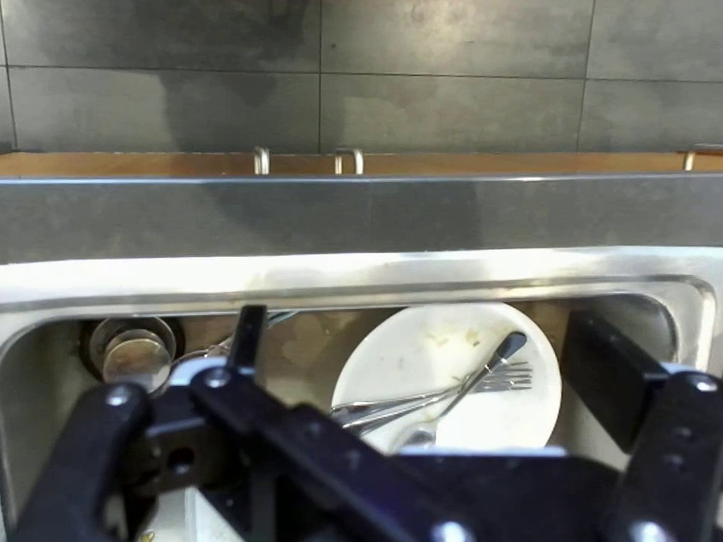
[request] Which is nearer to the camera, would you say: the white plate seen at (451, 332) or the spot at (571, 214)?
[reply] the spot at (571, 214)
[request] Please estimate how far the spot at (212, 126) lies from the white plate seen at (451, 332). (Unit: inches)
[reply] 31.9 in
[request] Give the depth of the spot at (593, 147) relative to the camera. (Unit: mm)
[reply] 1332 mm
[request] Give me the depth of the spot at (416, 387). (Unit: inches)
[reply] 20.6 in
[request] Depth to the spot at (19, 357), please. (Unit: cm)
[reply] 35.0 cm
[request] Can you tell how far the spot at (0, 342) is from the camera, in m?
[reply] 0.307 m
